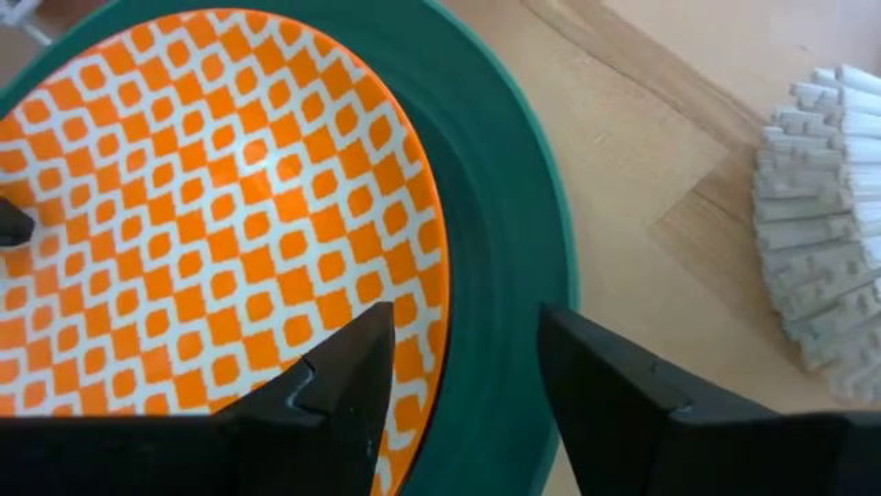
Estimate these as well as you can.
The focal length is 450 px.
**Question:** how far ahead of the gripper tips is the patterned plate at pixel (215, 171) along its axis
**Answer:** Roughly 76 millimetres

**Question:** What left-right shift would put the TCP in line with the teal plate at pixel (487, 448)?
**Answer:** Right: 4 millimetres

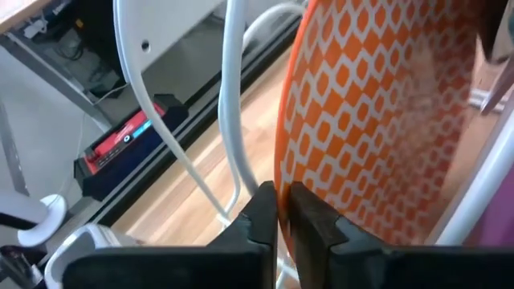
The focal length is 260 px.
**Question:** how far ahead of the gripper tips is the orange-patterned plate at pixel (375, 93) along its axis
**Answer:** Roughly 31 millimetres

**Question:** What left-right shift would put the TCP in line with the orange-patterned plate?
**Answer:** Right: 46 millimetres

